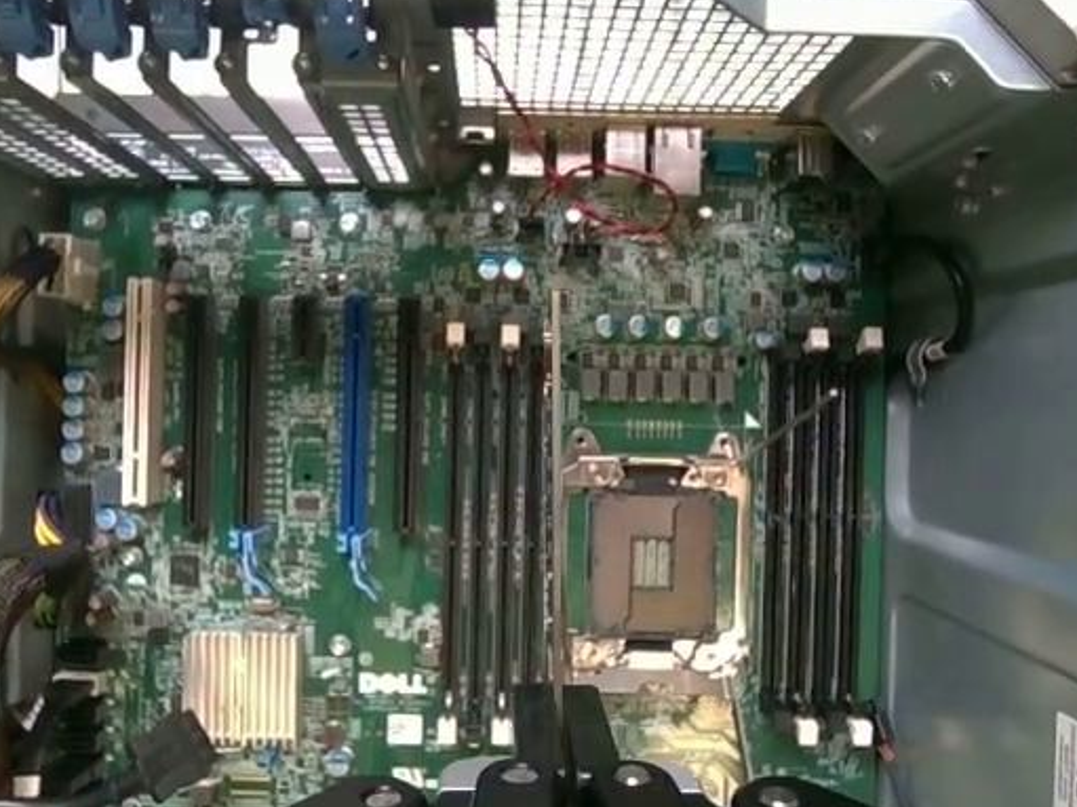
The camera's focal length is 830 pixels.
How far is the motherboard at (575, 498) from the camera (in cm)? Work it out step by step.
True size ≈ 30.3 cm
Opposite edges: (98, 541), (879, 471)
Apparent size = √((879 − 98)² + (541 − 471)²) = 784 px
Distance = focal length × true size ÷ apparent size = 830 × 30.3 ÷ 784 = 32.1 cm
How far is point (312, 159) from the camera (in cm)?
29.0
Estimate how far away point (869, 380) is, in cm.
32.3
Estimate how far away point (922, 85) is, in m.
0.219
